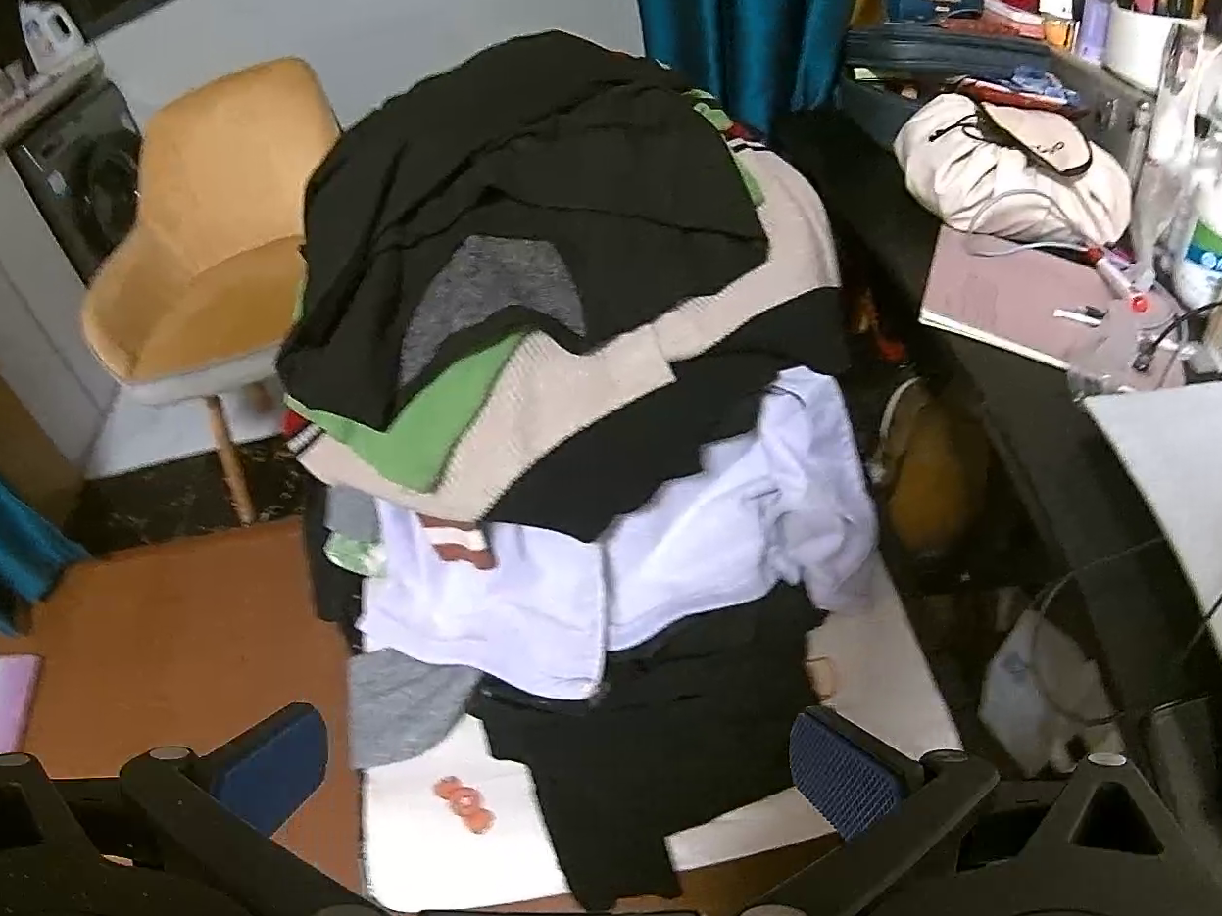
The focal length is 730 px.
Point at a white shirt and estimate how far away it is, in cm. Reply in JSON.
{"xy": [555, 596], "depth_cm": 57.2}
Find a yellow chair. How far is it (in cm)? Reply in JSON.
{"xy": [202, 234], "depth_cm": 125.0}
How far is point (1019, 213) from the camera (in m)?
0.505
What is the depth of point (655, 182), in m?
0.498
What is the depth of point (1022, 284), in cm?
49.3
